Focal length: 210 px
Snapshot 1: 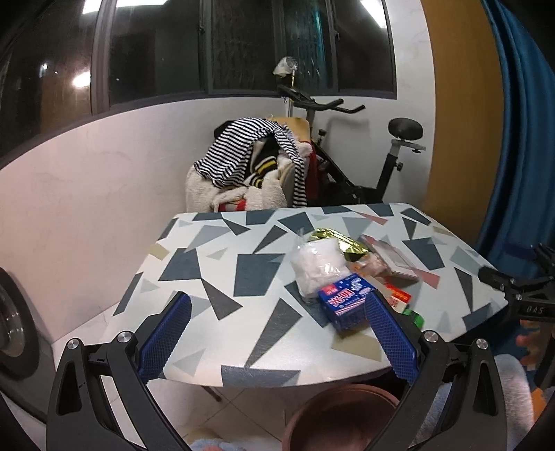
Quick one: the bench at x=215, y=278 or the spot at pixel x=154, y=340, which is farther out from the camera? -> the bench at x=215, y=278
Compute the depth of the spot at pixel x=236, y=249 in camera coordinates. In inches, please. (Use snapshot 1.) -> 21.7 inches
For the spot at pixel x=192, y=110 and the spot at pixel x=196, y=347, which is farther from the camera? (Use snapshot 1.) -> the spot at pixel x=192, y=110
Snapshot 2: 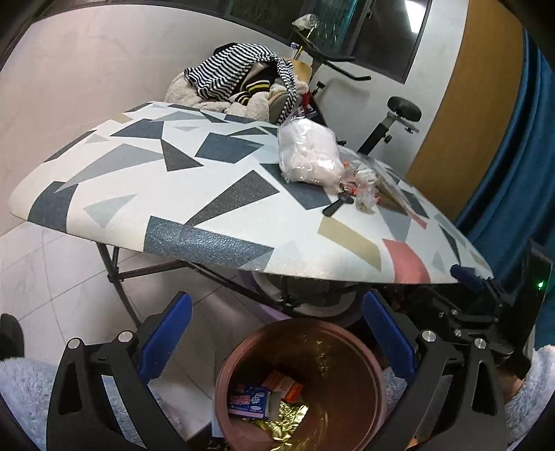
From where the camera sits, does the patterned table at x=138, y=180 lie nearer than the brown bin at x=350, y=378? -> yes
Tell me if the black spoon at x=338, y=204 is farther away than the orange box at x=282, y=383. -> no
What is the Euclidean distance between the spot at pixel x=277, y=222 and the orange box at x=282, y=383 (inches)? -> 15.7 inches
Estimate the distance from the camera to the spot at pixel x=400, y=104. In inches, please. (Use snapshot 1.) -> 39.9 inches
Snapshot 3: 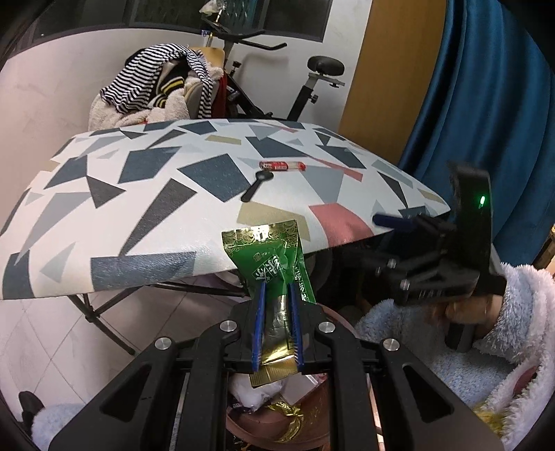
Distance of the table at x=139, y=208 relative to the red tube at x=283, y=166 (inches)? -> 9.6 inches
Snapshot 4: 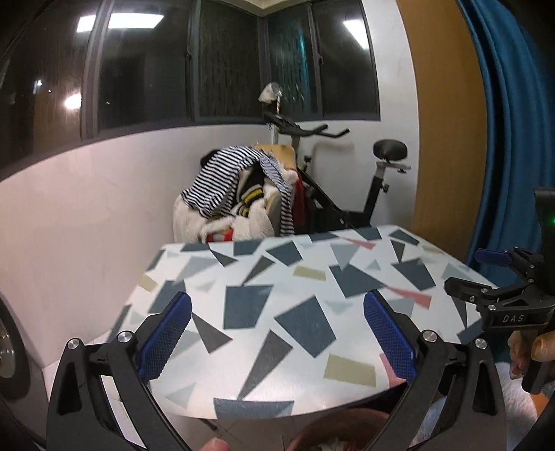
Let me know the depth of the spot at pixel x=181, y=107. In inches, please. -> 46.8 inches
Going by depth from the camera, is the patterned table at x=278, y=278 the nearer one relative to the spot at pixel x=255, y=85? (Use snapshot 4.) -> yes
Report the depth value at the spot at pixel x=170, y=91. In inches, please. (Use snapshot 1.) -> 40.0 inches
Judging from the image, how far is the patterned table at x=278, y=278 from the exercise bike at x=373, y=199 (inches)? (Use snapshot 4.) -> 33.8 inches
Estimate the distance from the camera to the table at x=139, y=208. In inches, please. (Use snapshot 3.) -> 9.0 inches
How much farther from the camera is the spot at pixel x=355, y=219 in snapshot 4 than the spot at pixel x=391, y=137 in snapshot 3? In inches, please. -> 20.2 inches
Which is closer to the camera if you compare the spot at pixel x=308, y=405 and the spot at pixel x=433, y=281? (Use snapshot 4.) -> the spot at pixel x=308, y=405
